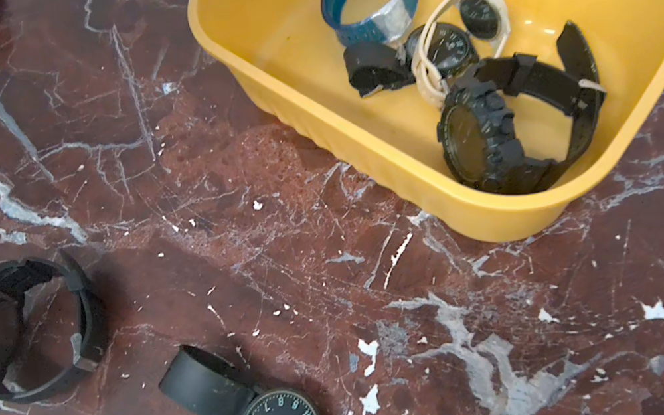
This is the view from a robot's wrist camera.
[request] Range to point (497, 132)?
Options: 20 cm | 36 cm
[reply] 20 cm
[request] Depth reading at point (168, 155)?
Options: 31 cm | 145 cm | 312 cm | 67 cm
[reply] 31 cm
[request] Estimate the camera's range to point (299, 291).
Options: 12 cm | 25 cm
[reply] 25 cm
